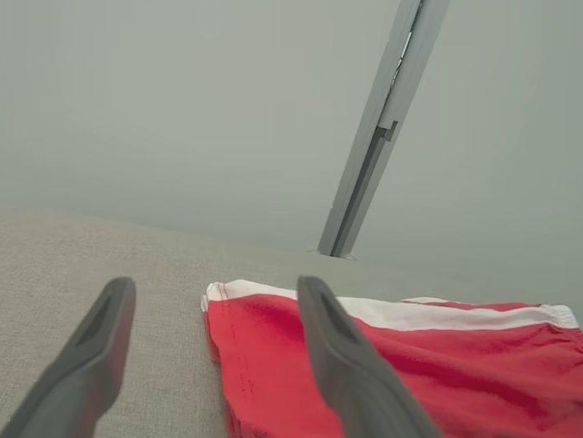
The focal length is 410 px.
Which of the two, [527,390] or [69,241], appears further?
[69,241]

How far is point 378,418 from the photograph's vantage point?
0.066m

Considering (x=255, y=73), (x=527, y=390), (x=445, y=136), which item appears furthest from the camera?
(x=445, y=136)

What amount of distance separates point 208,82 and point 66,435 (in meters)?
0.662

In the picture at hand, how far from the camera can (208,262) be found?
1.313 ft

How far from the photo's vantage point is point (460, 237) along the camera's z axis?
2.769ft

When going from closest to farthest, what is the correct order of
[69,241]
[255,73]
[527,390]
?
1. [527,390]
2. [69,241]
3. [255,73]

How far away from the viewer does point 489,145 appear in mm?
786

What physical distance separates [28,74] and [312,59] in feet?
1.460

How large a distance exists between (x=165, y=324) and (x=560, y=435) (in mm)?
272

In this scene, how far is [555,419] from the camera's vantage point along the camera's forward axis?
0.275 m

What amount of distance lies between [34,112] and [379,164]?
23.30 inches

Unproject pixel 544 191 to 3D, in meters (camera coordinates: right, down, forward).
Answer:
(0.462, -0.047, 0.831)

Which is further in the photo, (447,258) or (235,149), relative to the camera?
(447,258)

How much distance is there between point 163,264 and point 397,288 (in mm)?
249

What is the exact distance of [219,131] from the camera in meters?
0.691

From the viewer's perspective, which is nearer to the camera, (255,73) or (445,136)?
(255,73)

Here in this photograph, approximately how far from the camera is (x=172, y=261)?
38.4 centimetres

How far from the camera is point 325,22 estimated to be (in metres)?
0.668

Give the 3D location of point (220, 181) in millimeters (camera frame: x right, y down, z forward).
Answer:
(-125, -65, 722)

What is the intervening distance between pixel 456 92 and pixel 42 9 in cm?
66.3

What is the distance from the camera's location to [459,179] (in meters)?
0.801

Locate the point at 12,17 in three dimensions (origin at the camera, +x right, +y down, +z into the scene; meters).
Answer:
(-0.405, -0.300, 0.559)
